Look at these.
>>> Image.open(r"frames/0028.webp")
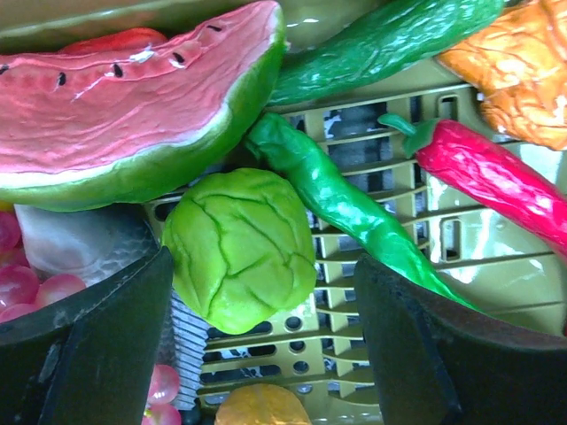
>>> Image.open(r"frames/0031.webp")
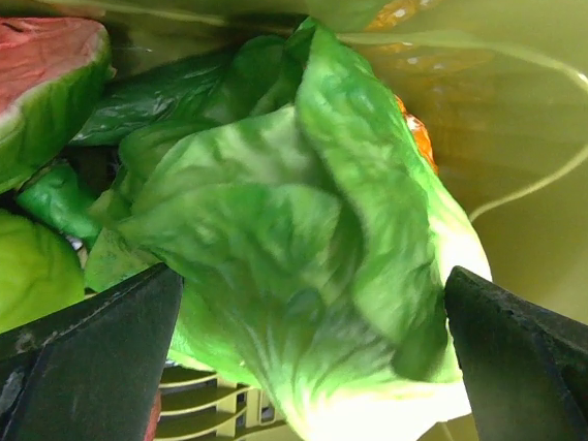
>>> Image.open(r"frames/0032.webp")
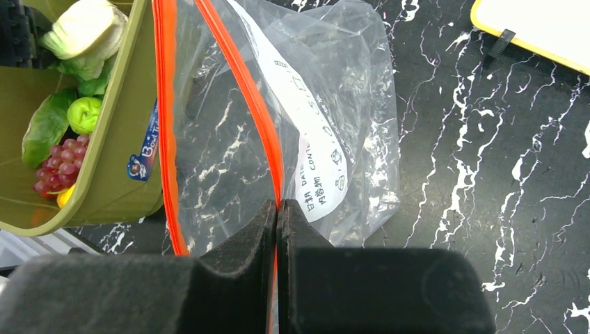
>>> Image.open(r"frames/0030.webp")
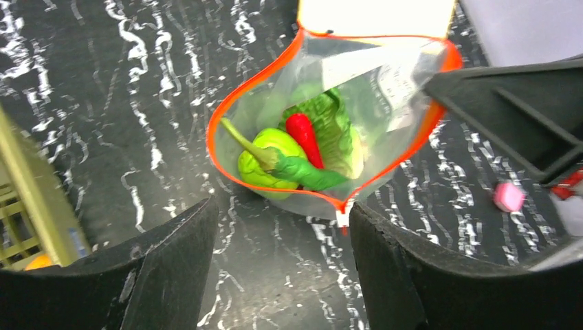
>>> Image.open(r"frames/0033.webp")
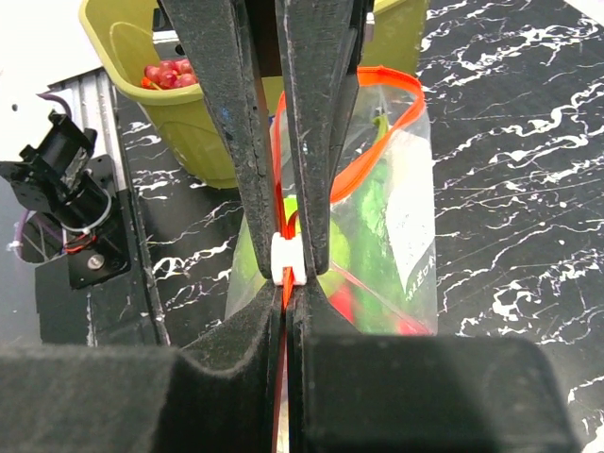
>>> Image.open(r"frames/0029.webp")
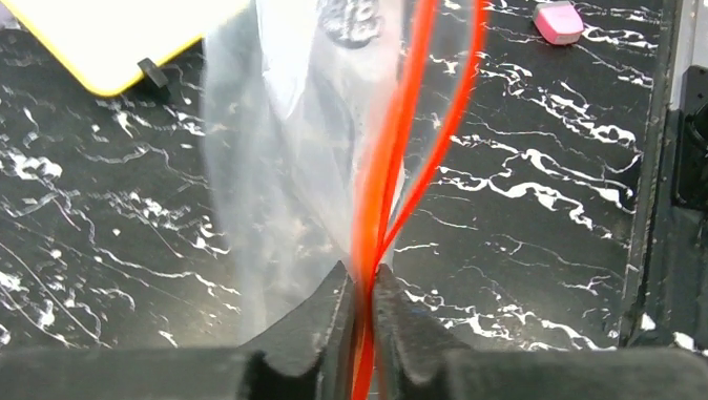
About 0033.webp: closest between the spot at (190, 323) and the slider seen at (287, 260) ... The slider seen at (287, 260)
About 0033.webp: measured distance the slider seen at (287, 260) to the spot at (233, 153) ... 33 millimetres
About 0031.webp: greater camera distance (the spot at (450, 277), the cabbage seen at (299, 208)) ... The spot at (450, 277)
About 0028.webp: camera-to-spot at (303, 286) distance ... 151 millimetres
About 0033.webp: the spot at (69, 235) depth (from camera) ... 507 millimetres
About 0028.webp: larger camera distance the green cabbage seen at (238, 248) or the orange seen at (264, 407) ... The orange
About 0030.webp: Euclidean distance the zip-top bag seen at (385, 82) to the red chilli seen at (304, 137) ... 123 millimetres
